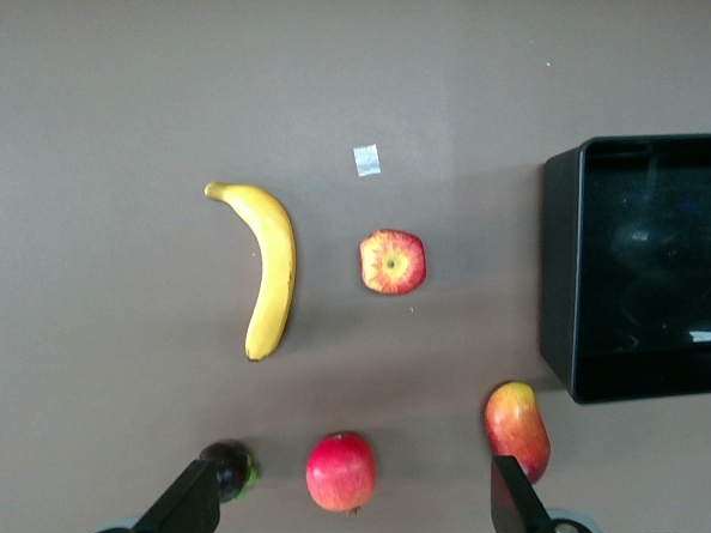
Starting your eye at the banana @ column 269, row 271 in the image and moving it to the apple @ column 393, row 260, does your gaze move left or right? Right
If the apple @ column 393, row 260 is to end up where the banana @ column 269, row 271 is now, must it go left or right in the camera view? Left
